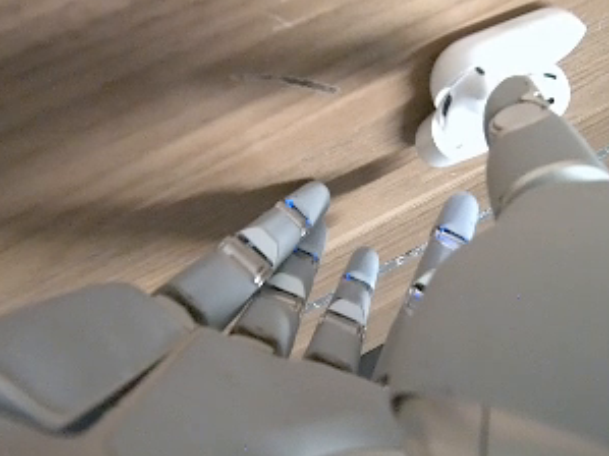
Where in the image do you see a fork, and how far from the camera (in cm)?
no fork in view
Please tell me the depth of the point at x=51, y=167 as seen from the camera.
11.1 cm
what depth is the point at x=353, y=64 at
12.0 cm
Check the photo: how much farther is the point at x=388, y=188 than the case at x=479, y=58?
5.4 cm
